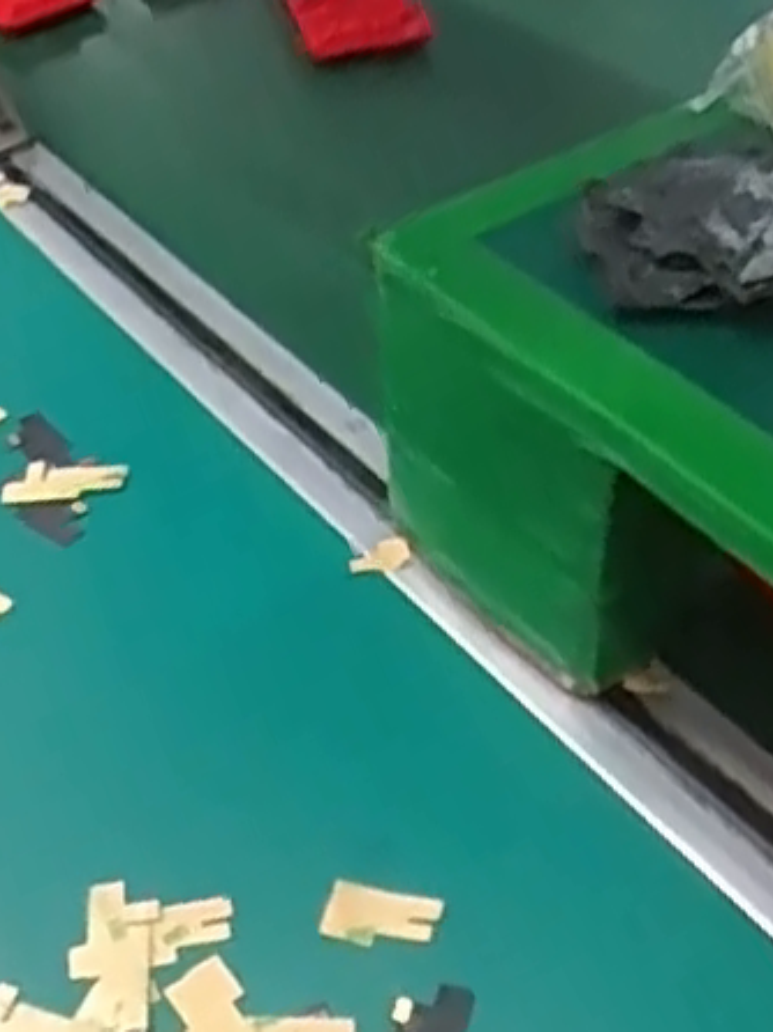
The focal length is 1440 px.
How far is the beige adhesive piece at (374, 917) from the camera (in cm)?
35.2
